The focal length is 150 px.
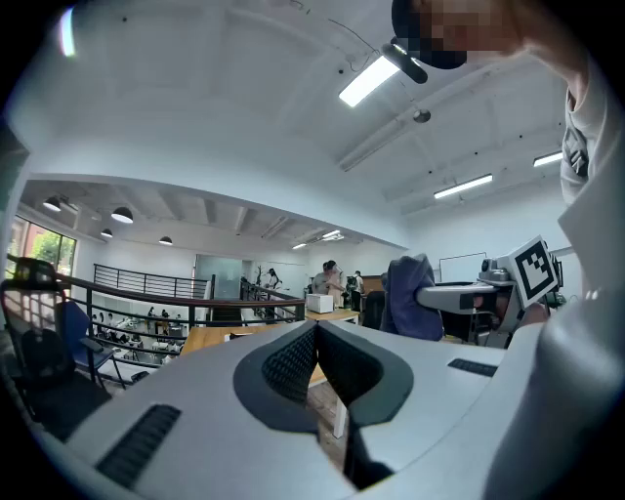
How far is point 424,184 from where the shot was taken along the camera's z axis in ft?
9.22

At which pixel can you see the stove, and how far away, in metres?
[319, 305], 2.097 metres

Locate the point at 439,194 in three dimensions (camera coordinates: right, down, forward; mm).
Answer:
(2501, -1062, 2290)

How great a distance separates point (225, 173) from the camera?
1.50 metres

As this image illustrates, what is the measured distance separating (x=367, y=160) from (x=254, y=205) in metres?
2.34

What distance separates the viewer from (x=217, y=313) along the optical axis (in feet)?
17.21

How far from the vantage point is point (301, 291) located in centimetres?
628.3

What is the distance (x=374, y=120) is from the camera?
1850 mm

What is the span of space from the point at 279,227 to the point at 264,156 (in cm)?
386.7

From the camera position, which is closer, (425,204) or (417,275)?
(417,275)

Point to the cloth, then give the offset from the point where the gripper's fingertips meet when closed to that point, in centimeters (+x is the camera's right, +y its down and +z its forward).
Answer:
[404,298], offset (11.5, 1.4, 6.5)

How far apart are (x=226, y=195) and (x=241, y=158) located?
0.63m

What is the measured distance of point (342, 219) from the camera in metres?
2.44

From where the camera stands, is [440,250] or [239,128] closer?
[239,128]

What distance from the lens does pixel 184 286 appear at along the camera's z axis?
5.12m

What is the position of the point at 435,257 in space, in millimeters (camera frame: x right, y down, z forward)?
(3261, 238, 3294)

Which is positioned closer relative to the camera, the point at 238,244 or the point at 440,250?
the point at 440,250

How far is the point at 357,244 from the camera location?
18.637 ft

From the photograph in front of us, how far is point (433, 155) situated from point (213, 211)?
669.4 centimetres
